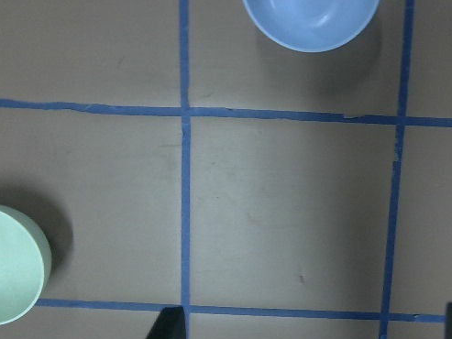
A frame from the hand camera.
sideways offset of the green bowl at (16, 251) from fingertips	Left: 31 centimeters.
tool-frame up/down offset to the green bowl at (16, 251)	Down: 8 centimeters.
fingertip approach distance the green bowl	31 centimeters.
